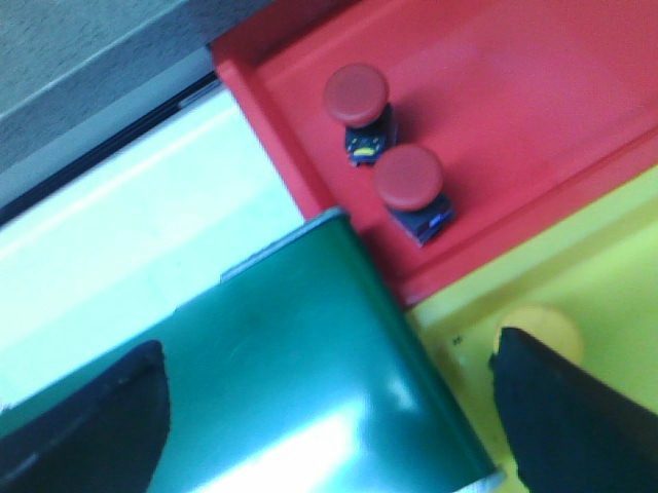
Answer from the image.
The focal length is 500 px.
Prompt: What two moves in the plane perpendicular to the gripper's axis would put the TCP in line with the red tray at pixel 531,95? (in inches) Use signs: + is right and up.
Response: [5.1, 1.5]

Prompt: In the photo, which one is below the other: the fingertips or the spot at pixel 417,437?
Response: The spot at pixel 417,437

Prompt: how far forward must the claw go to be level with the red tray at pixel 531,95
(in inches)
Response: 9.8

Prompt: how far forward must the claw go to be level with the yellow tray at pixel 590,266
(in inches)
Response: 7.0

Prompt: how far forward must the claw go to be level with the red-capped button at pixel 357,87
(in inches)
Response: 7.8

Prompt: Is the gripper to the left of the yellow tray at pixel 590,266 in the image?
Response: Yes

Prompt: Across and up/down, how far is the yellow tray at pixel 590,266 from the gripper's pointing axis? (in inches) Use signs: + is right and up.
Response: [6.0, -2.1]

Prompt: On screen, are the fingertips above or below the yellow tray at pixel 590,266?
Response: Below

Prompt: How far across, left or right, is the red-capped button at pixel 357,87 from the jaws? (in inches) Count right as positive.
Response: 0.5

